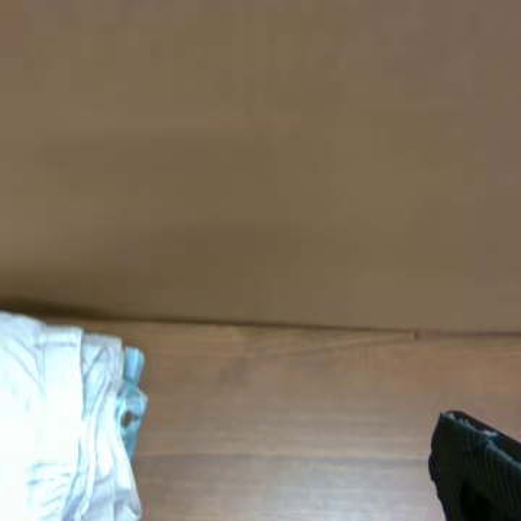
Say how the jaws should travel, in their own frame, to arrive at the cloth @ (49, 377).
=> Left: 16.9 cm, down: 25.2 cm and forward: 31.7 cm.
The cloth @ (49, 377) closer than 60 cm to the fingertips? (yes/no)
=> Yes.
